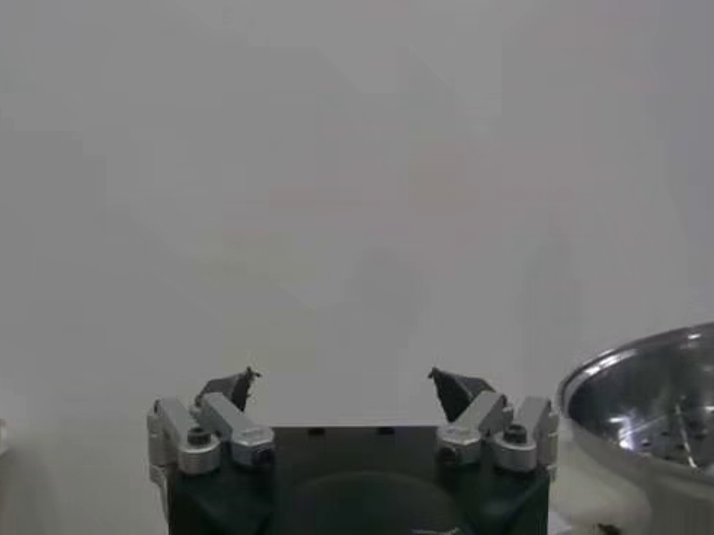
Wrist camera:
Q: Please report the distance between the lens and the spot at pixel <345, 32>.
(A) 117.5cm (B) 29.8cm (C) 59.1cm (D) 233.4cm
A: C
Q: How much distance separates the camera from the spot at pixel <83, 58>?
(A) 57.8cm (B) 26.6cm (C) 125.2cm (D) 271.4cm
A: A
Q: How far from the camera would you say the spot at pixel <73, 378> is?
(A) 61.0cm (B) 99.8cm
A: A
Q: I want to know how far the spot at pixel <329, 243> is from the camera.
(A) 98.3cm (B) 158.1cm (C) 61.1cm (D) 38.0cm
A: C
Q: What is the depth value of the spot at pixel <272, 34>?
(A) 99.5cm (B) 58.6cm
A: B
Q: What distance separates the spot at pixel <143, 274> from the camera?
(A) 122.9cm (B) 60.3cm
A: B
Q: Camera distance of the spot at pixel <272, 133>?
(A) 37.2cm (B) 59.6cm (C) 95.6cm (D) 153.2cm
A: B
